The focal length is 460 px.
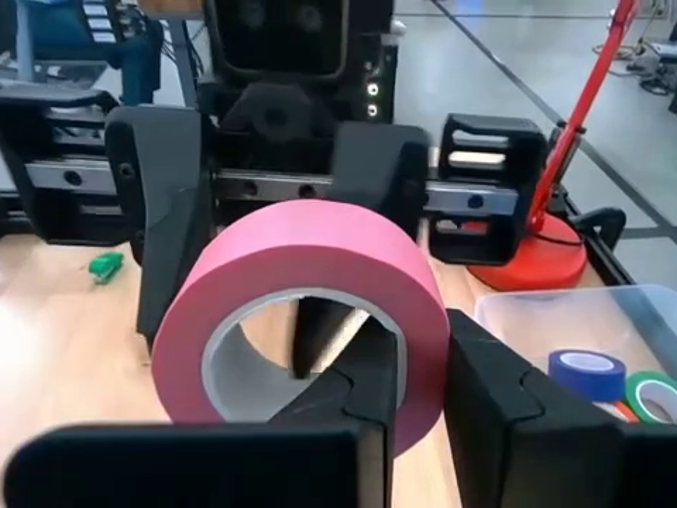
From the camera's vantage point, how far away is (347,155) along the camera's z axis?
145mm

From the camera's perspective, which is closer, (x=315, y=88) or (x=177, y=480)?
(x=177, y=480)

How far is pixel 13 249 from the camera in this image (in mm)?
568

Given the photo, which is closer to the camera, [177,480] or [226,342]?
[177,480]

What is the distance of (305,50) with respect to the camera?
158 mm

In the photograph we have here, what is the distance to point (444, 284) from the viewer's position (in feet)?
1.687

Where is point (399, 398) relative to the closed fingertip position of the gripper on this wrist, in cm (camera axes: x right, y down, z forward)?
(-0.7, 1.2, -1.4)

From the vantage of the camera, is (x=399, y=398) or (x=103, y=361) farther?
(x=103, y=361)

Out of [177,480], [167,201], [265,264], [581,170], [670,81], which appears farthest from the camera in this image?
[670,81]

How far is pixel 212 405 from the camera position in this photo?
0.327 feet

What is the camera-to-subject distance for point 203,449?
3.5 centimetres

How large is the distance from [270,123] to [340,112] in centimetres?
2.6

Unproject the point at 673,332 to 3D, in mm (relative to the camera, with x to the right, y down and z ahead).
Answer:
(309, 72, 397)

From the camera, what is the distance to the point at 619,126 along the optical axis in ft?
9.032

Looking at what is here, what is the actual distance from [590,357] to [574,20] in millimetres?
5278

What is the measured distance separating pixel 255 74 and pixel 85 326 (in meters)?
0.406

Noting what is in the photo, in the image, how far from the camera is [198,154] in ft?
0.473

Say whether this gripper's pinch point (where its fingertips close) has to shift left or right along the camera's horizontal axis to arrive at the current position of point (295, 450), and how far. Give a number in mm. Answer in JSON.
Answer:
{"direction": "left", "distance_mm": 23}

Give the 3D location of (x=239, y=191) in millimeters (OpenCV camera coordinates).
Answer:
(-36, -23, 171)

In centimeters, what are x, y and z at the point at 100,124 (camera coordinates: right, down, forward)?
(-8.2, -4.5, 16.6)

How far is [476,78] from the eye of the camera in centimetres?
326.0

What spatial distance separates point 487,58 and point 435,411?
403.4 cm

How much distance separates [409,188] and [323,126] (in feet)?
0.149

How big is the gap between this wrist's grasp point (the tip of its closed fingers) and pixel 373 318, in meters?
0.017

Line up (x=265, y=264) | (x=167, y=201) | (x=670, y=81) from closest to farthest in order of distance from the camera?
(x=265, y=264), (x=167, y=201), (x=670, y=81)

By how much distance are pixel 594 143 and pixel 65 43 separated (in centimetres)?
262.9

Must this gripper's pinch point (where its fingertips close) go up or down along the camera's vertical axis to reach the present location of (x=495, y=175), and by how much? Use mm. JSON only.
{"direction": "up", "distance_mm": 46}
